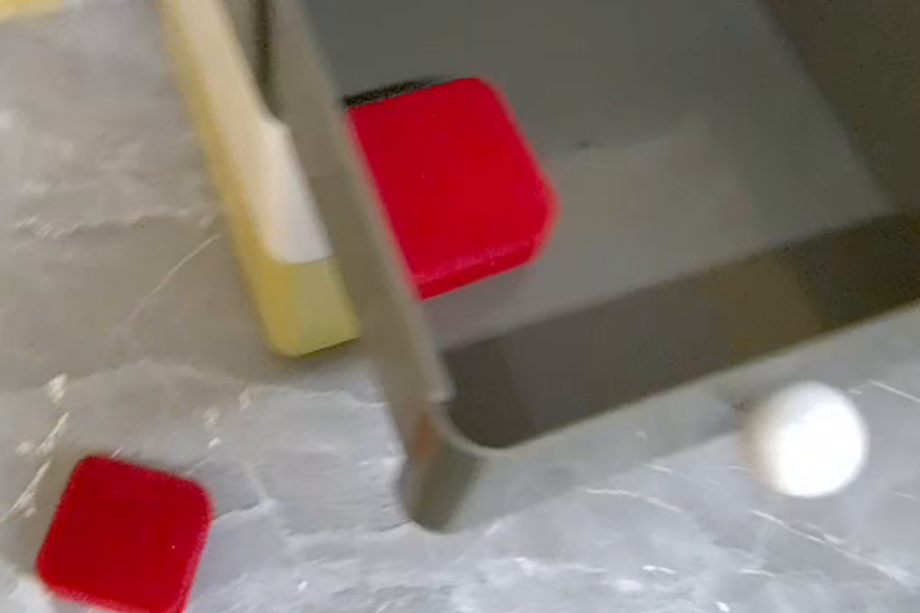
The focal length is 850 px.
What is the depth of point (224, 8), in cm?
28.4
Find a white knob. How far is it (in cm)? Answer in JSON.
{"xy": [803, 431], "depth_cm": 21.3}
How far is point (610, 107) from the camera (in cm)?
28.8
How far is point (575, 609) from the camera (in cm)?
37.0
